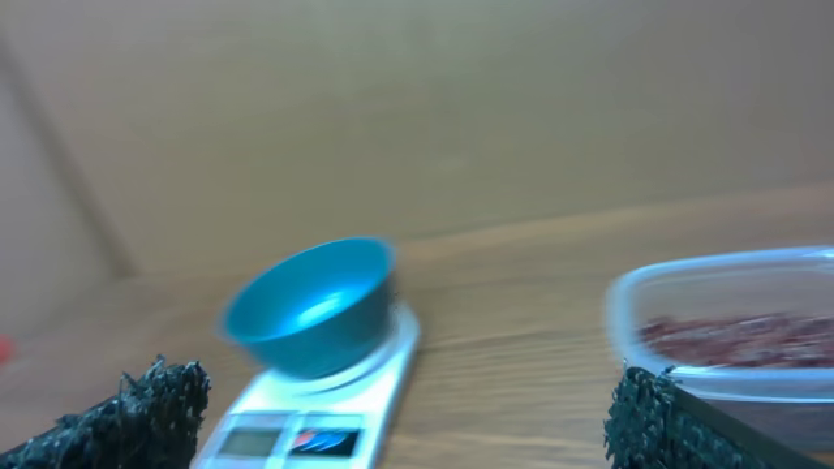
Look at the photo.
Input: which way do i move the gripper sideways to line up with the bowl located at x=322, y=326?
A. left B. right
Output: A.
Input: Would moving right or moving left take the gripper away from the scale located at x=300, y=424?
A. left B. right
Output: B.
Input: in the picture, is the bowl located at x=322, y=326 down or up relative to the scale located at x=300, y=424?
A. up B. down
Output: A.
